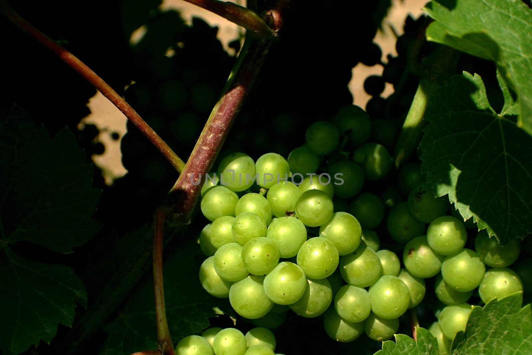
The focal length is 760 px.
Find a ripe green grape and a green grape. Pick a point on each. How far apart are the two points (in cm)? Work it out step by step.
Ripe green grape: pixel (360, 267), depth: about 26.6 cm
Green grape: pixel (342, 232), depth: about 26.0 cm
Difference in the image plane: about 1.4 cm
Depth difference = 26.6 - 26.0 = 0.6 cm
Distance = sqrt(difference in the image plane^2 + depth difference^2) = sqrt(1.4^2 + 0.6^2) = 1.5 cm
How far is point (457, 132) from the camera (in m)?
0.257
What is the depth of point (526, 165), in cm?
25.3
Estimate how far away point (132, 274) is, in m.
0.271
